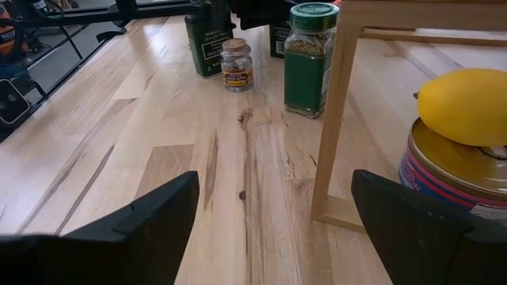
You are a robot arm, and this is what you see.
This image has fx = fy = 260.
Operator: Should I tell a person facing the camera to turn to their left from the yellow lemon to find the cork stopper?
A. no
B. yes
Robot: A
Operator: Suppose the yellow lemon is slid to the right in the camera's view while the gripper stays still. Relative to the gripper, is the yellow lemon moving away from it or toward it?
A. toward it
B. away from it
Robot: B
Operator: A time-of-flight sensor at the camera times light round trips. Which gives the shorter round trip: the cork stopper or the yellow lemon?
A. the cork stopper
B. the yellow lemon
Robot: B
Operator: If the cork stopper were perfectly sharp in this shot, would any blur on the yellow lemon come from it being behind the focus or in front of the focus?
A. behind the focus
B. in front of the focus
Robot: B
